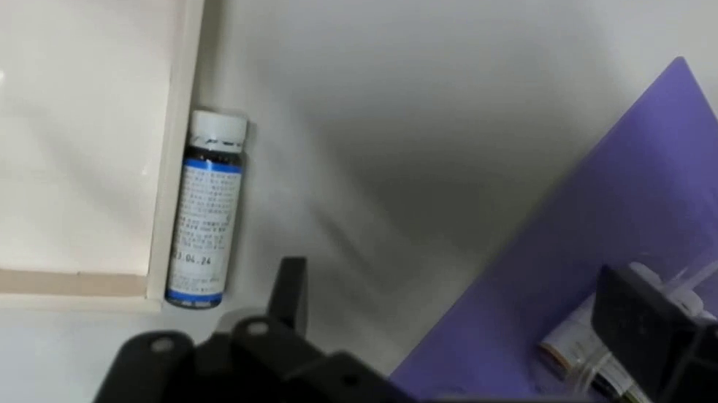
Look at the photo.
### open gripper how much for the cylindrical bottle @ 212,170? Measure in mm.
23 millimetres

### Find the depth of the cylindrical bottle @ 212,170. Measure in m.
0.211 metres

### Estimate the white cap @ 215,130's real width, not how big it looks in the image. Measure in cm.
1.5 centimetres

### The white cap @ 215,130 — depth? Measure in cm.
21.1 centimetres

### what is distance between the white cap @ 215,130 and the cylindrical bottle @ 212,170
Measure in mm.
16 millimetres

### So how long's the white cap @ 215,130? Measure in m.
0.022 metres

